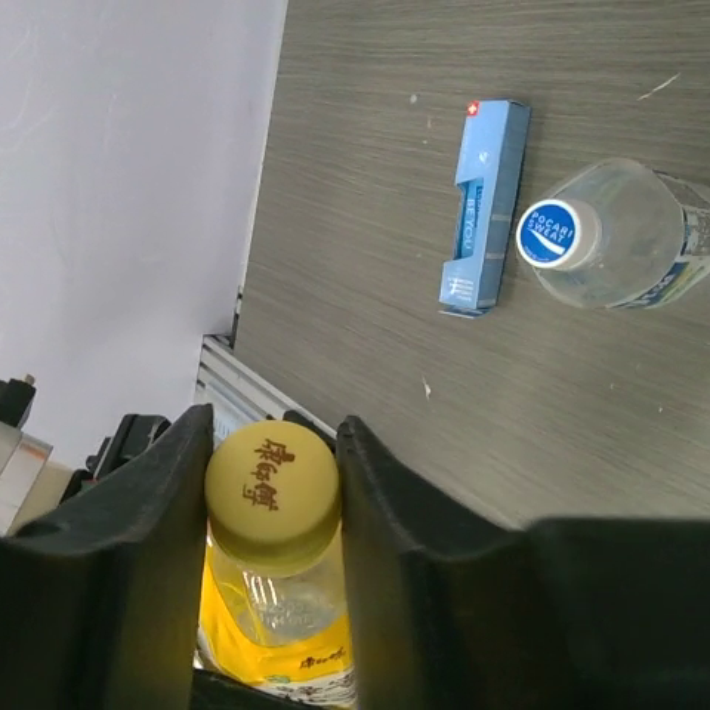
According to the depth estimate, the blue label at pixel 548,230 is 246 millimeters from the camera.
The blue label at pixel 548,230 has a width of 22 millimeters.
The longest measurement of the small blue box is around 165 millimeters.
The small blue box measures 43 millimeters across.
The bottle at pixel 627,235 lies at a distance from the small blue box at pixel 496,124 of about 224 millimeters.
